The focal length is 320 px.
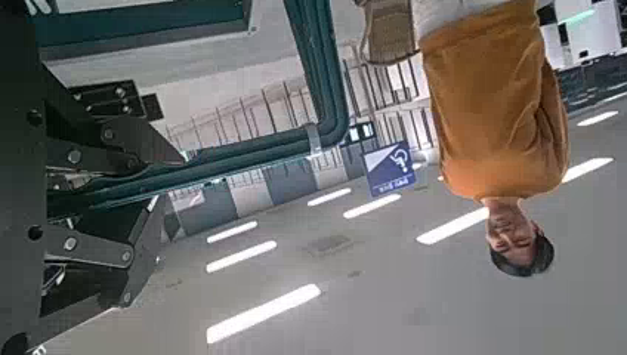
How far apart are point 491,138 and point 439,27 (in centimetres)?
40.7

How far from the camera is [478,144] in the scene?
1.073 metres

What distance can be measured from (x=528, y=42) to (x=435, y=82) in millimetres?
284

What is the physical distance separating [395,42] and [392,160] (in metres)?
2.130

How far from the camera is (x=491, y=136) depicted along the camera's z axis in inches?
41.07

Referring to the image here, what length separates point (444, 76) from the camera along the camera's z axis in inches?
42.35

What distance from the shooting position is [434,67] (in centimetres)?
110.2

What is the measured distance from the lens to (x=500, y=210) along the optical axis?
1.146 meters

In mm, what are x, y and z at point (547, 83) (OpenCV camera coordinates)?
(758, -319, 1038)

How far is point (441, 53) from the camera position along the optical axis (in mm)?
1070

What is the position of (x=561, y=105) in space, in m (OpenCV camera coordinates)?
(0.824, -0.254, 1.067)

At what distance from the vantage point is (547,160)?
1.030 metres

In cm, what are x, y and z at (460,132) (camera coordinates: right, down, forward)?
(49.6, -16.8, 109.5)

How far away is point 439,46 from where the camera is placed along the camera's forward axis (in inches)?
42.10

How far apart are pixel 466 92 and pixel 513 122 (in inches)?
6.81

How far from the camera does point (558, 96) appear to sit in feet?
3.456
